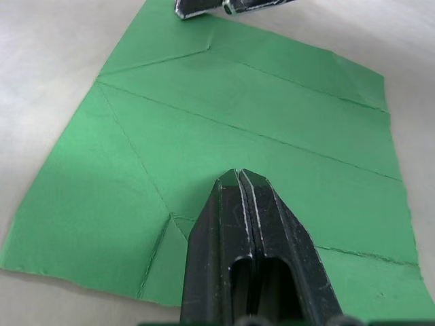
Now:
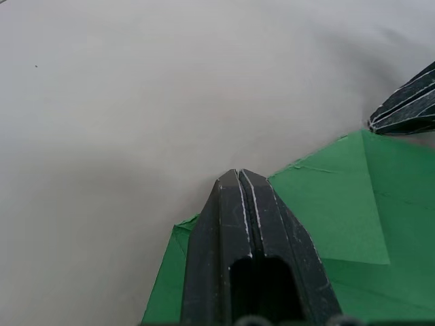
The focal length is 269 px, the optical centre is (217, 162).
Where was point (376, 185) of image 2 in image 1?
[213, 46]
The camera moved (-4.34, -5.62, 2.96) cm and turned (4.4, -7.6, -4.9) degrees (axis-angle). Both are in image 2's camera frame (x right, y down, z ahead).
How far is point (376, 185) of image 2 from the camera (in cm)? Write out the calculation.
Match in image 1: (213, 46)
Lens distortion: small
Corrected for the turn = (213, 46) rotated by (-4.4, 7.6, 4.9) degrees = (257, 70)
Shift in x = 257 − 376 = -119 px
Pixels from centre = 257 − 217 = 40 px
Depth = (focal length × move right − pixels from centre × move ahead) / shift = (269 × (-4.34) − 40 × 2.96) / (-119) = (-1167.46 − 118.4) / (-119) = -1285.86 / (-119) = 10.8 cm
